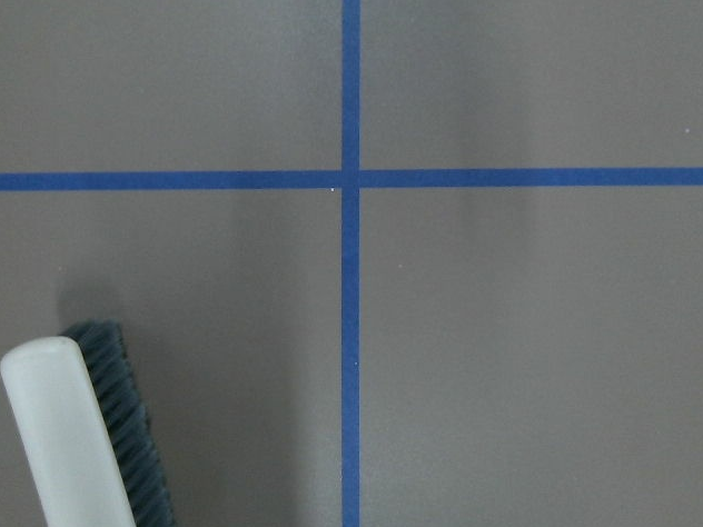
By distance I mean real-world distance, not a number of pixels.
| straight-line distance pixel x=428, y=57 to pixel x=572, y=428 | 223 mm |
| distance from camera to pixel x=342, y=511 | 291 mm |
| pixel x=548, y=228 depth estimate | 287 mm |
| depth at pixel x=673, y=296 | 287 mm |
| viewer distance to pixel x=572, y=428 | 289 mm |
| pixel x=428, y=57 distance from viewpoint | 285 mm |
